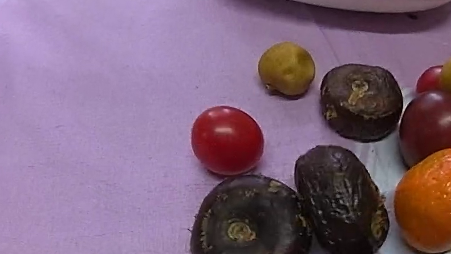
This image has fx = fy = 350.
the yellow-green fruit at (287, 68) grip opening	29mm
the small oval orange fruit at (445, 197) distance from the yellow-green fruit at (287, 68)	98mm
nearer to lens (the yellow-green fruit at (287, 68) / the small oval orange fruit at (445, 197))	the small oval orange fruit
